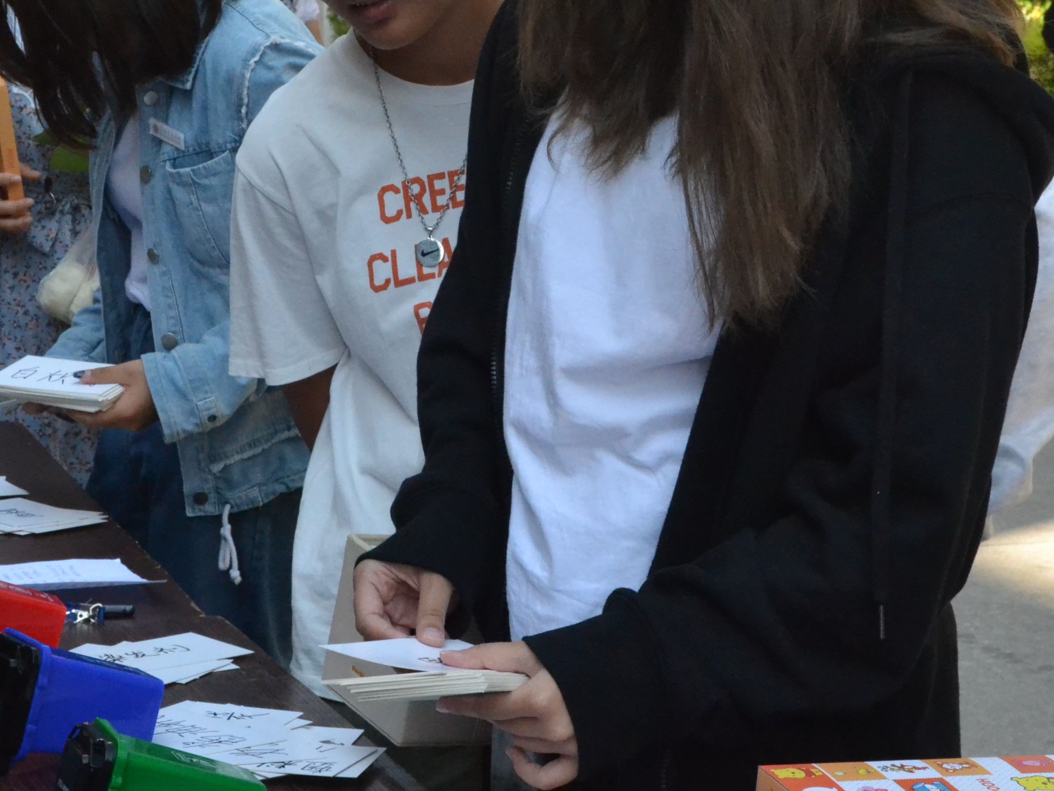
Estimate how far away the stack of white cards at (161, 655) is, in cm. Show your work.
Edges: (71, 650), (251, 650)
True span: about 19.8 cm
Span in pixels = 251 - 71 = 180 px
Focal length: about 1740 px
Distance = focal length * true span / span in pixels = 1740 * 19.8 / 180 = 191.4 cm
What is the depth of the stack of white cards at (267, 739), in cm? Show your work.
Edges: (154, 728), (380, 755)
True span: about 21.9 cm
Span in pixels = sqrt((380 - 154)^2 + (755 - 728)^2) = 228 px
Distance = focal length * true span / span in pixels = 1740 * 21.9 / 228 = 167.1 cm
